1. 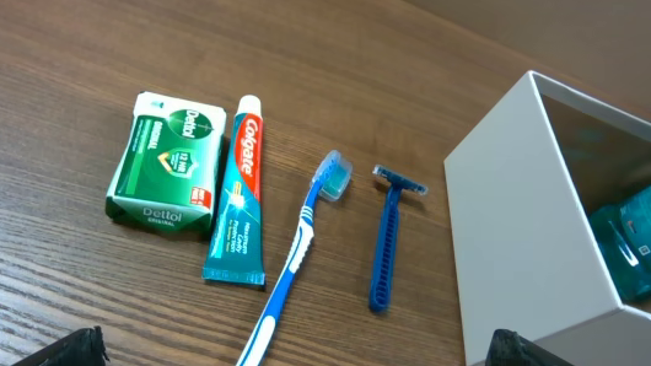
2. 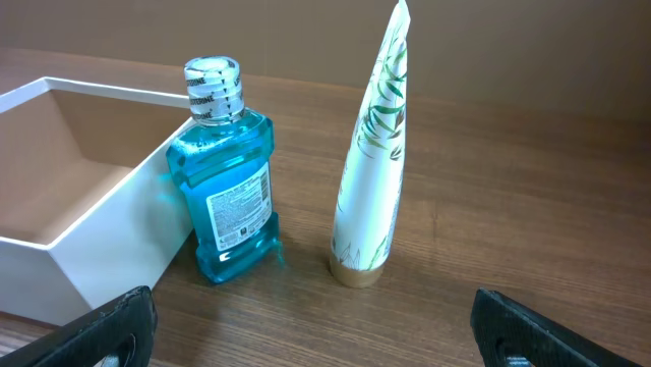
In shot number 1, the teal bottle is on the right.
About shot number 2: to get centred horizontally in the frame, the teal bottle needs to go right.
